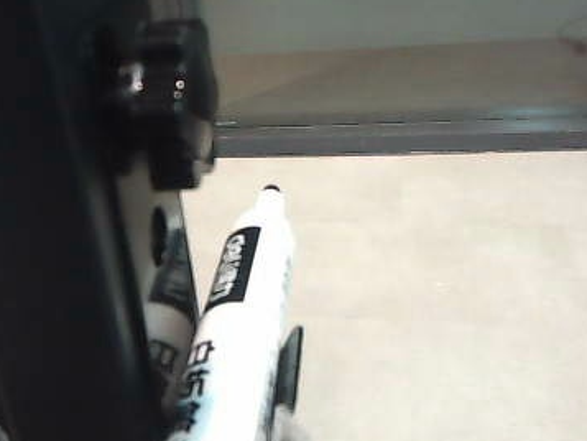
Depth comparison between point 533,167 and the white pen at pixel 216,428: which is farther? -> point 533,167
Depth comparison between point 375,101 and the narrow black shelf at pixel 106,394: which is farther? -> point 375,101
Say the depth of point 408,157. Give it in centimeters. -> 176.6
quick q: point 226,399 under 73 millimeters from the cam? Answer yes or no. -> No.
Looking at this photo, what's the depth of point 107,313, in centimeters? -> 9.9
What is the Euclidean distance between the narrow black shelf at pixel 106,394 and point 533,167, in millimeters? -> 1692
